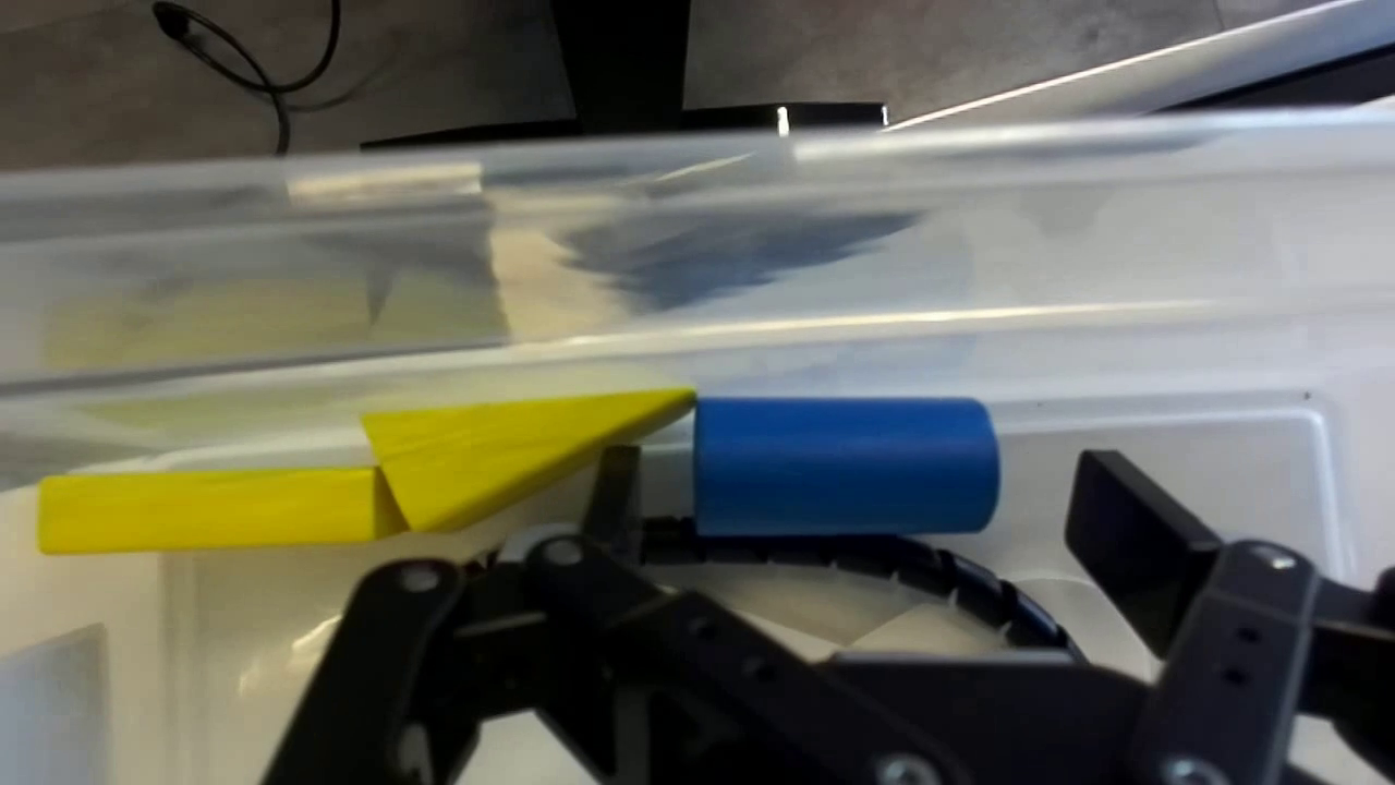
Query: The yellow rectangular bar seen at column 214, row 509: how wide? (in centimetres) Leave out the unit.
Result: 1.4
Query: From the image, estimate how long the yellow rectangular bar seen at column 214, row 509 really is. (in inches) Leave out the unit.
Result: 2.5
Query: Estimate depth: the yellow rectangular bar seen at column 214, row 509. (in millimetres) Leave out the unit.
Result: 149
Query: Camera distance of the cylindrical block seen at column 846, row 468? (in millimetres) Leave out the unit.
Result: 162
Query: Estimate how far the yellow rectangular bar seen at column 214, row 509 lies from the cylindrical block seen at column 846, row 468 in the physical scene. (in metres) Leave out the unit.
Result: 0.121
